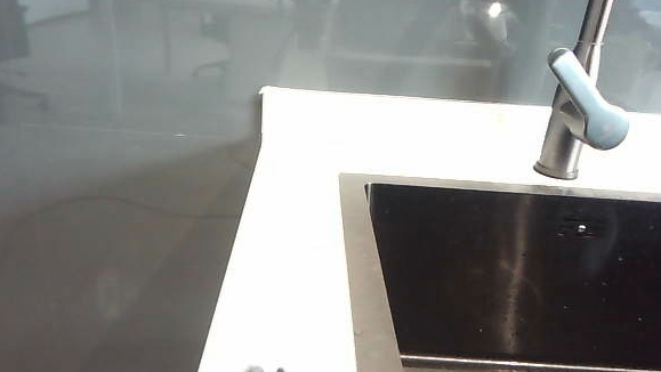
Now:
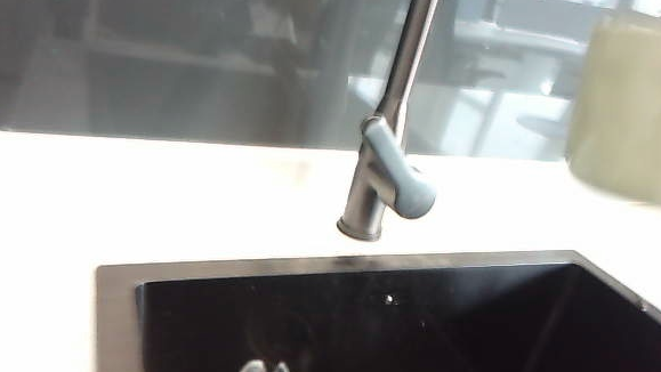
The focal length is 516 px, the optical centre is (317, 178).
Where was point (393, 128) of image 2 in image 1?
[585, 67]
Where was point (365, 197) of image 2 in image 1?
[560, 139]
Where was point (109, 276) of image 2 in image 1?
[347, 179]
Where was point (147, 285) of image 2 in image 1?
[373, 185]
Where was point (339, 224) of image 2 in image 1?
[536, 166]
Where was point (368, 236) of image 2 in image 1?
[564, 175]
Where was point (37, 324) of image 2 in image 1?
[304, 196]
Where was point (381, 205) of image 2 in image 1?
[577, 146]
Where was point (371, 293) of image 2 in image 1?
[563, 219]
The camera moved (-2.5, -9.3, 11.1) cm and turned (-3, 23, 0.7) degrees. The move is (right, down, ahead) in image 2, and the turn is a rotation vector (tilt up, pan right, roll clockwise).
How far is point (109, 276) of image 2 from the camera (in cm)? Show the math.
Same point in image 1: (347, 179)
Lens distortion: small
Without the rotation = (347, 179) rotated by (3, -23, -0.7) degrees = (132, 152)
Disparity in y = 152 - 276 = -124 px
Pixels from centre = 152 - 178 = -26 px
Depth = (focal length * move down - pixels from centre * move ahead) / disparity = (516 * (-9.3) - (-26) * 11.1) / (-124) = (-4798.8 - (-288.6)) / (-124) = -4510.2 / (-124) = 36.4 cm
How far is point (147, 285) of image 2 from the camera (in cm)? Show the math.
Same point in image 1: (373, 185)
Lens distortion: small
Without the rotation = (373, 185) rotated by (3, -23, -0.7) degrees = (161, 158)
Disparity in y = 158 - 285 = -127 px
Pixels from centre = 158 - 178 = -20 px
Depth = (focal length * move down - pixels from centre * move ahead) / disparity = (516 * (-9.3) - (-20) * 11.1) / (-127) = (-4798.8 - (-222)) / (-127) = -4576.8 / (-127) = 36.0 cm
